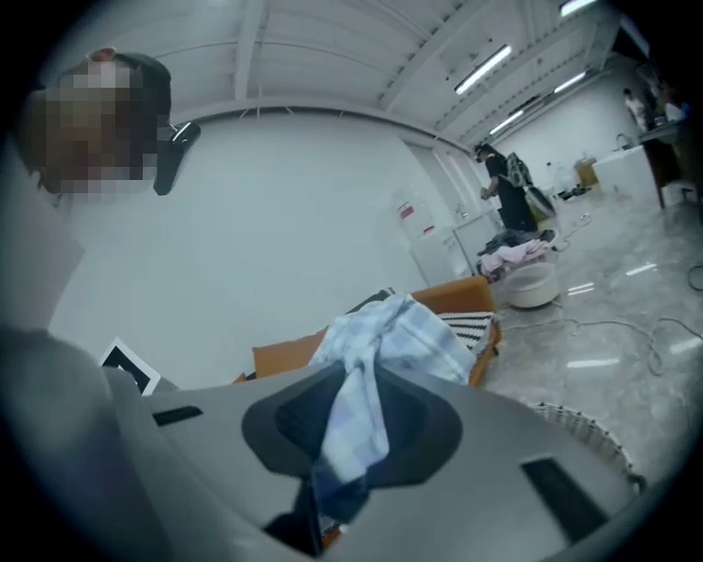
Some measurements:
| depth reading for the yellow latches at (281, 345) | not in view |
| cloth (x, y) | (390, 336) |
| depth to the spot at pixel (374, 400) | 0.096 m |
